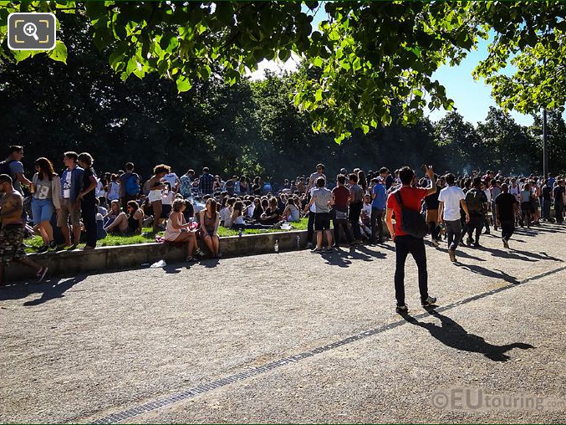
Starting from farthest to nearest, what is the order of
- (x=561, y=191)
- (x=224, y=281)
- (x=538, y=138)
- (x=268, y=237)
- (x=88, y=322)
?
(x=538, y=138), (x=561, y=191), (x=268, y=237), (x=224, y=281), (x=88, y=322)

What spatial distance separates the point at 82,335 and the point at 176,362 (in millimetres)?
1584

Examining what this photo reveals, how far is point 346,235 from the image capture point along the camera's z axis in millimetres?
14523

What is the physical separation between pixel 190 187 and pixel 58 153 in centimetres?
1811

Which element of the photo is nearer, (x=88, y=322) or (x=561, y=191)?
(x=88, y=322)

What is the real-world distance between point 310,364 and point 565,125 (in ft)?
181

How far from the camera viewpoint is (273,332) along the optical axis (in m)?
5.81

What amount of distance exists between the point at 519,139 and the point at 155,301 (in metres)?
69.7

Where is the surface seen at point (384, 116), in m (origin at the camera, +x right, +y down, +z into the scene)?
(1.34, -1.26, 6.72)

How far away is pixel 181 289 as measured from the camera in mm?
8360

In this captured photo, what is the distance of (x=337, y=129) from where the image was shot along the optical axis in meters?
7.61

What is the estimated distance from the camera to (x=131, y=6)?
4.37 m

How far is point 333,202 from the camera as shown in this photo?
1375 centimetres

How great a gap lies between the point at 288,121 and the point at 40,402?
48749 mm

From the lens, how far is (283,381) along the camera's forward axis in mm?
4301

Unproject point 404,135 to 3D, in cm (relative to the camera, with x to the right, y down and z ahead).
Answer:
(1446, -912, 6099)

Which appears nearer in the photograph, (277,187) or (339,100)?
(339,100)

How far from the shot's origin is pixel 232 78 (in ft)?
23.1

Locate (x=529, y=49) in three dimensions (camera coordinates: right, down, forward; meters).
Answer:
(6.90, -4.55, 14.30)

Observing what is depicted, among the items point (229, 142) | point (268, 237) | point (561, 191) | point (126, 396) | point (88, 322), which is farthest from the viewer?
point (229, 142)

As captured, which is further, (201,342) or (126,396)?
(201,342)

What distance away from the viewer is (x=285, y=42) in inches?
211

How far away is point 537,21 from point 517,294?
409 centimetres
